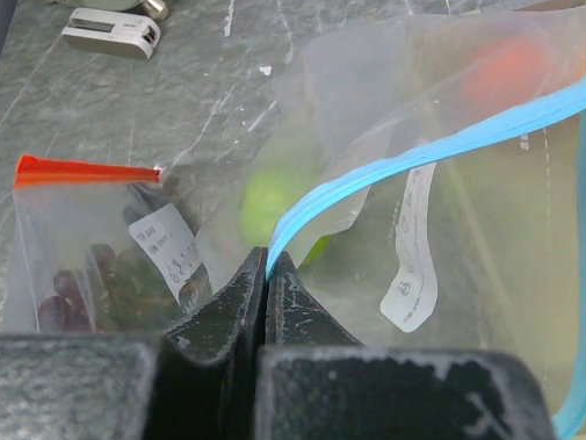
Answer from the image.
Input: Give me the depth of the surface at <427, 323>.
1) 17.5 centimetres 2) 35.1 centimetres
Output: 2
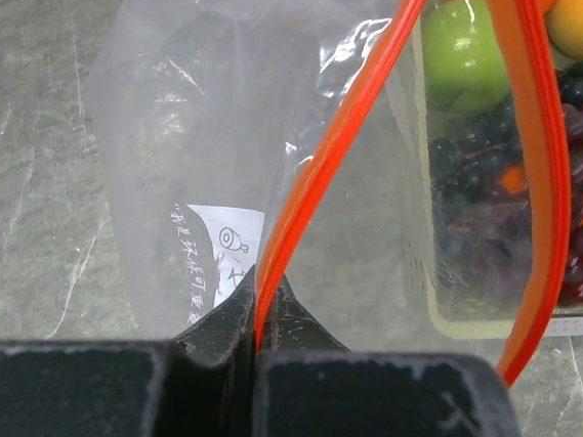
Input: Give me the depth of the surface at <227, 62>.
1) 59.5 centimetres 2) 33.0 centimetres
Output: 2
